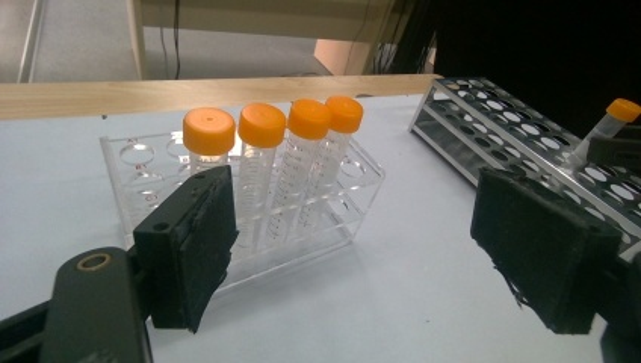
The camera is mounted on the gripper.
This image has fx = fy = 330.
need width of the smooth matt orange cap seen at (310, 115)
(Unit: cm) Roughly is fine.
~2 centimeters.

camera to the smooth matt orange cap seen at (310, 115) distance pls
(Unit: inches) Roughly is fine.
~6 inches.

